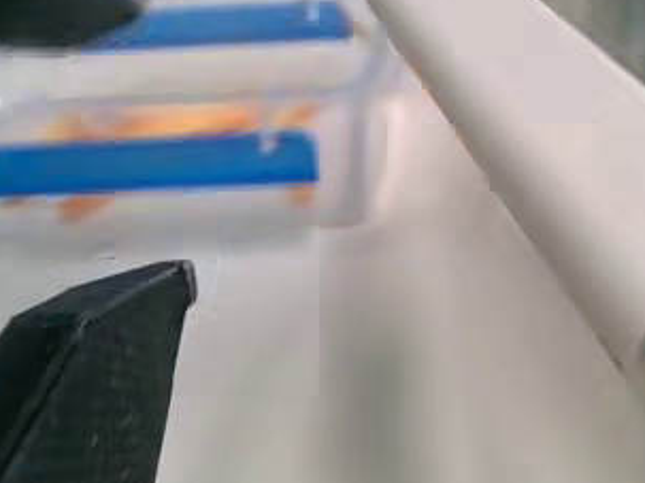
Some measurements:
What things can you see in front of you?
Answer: I can see a blurry clear container with orange things in it, blue strips, a pale surface with a raised edge, and my dark gripper fingers.
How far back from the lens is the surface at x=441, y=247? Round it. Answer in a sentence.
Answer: The distance from the camera to the surface at x=441, y=247 comes out to 0.34 meters.
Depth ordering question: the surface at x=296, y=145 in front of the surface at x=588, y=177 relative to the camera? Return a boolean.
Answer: False
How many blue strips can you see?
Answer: I can see two blue strips.
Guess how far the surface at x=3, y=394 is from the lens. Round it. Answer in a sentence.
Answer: The camera sees the surface at x=3, y=394 at a depth of 0.07 meters.
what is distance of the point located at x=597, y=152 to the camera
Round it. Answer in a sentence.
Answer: The distance between the lens and the point located at x=597, y=152 is 0.10 meters.
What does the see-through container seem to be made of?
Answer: Clear plastic, it seems.
